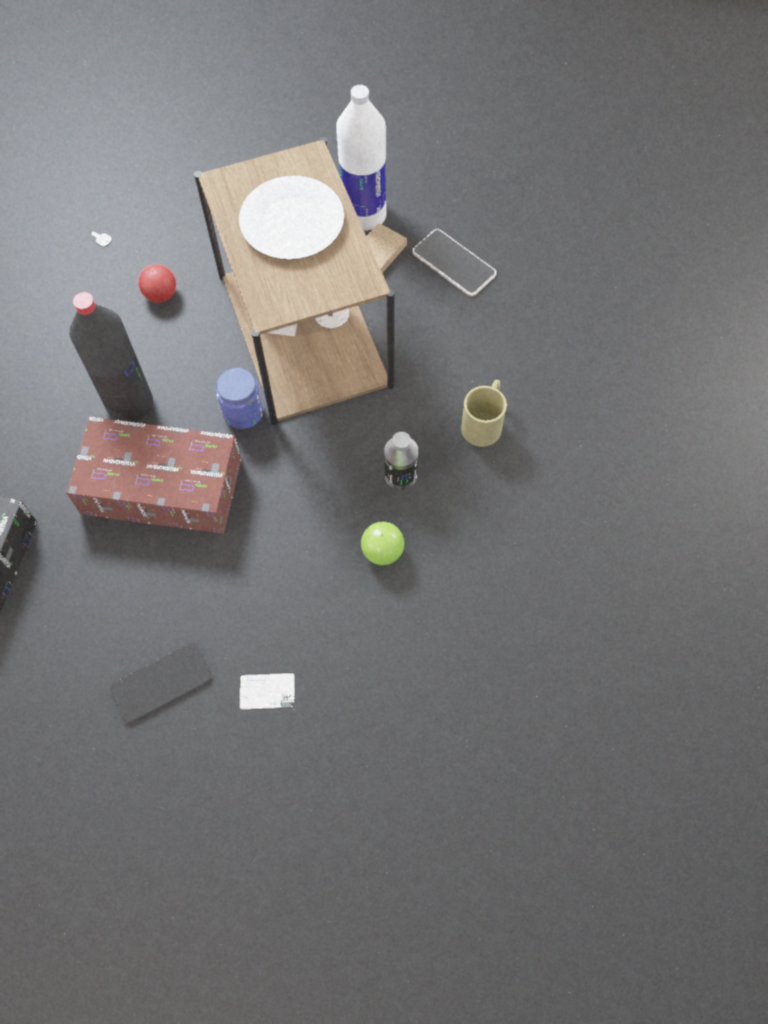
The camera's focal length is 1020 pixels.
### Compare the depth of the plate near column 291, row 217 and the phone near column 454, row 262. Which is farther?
phone

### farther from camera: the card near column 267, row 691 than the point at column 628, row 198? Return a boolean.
false

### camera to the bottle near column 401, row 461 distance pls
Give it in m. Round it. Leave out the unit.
1.7

